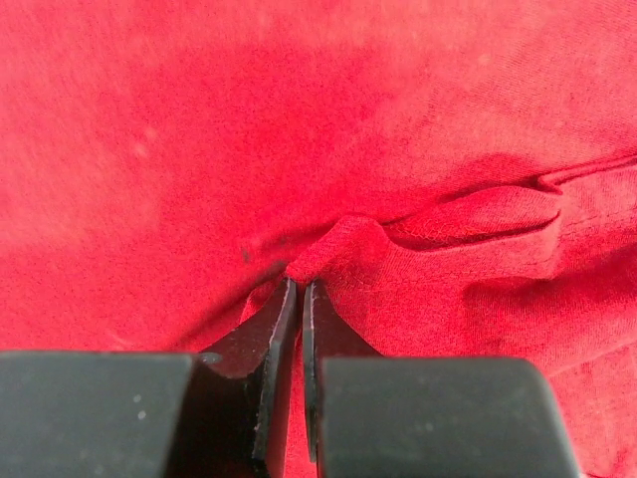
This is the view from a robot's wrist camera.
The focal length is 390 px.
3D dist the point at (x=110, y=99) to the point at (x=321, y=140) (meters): 0.072
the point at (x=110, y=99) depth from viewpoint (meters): 0.129
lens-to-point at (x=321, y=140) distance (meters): 0.134
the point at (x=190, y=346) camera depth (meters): 0.157
